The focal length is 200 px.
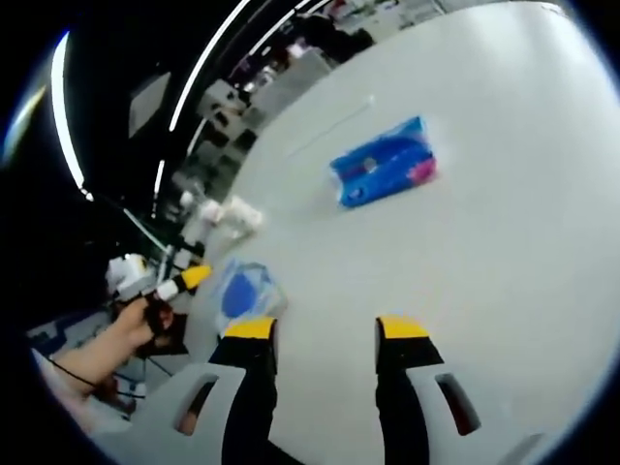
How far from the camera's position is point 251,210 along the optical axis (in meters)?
0.426

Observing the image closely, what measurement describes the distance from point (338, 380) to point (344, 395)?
0.017 meters

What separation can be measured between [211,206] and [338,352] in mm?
407

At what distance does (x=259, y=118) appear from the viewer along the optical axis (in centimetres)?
253.4

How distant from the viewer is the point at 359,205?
24.1cm

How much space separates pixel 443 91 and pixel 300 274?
0.344m

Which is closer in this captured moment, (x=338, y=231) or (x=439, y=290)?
(x=439, y=290)

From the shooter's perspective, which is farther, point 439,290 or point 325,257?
point 325,257

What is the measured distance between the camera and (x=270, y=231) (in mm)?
376

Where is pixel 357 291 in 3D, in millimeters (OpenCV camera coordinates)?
(35, 62, 189)

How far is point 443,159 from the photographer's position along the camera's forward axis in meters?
0.183

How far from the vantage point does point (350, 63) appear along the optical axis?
643 millimetres

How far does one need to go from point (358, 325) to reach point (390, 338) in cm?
10.4

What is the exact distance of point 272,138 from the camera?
0.772 metres

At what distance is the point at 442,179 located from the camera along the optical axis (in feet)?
0.575

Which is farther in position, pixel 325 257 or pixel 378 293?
pixel 325 257

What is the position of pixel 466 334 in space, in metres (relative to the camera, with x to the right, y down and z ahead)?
(0.103, 0.077, 0.103)

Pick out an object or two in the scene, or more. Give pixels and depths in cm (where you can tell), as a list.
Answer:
- table [504, 271]
- snack packet [385, 163]: 22.7 cm
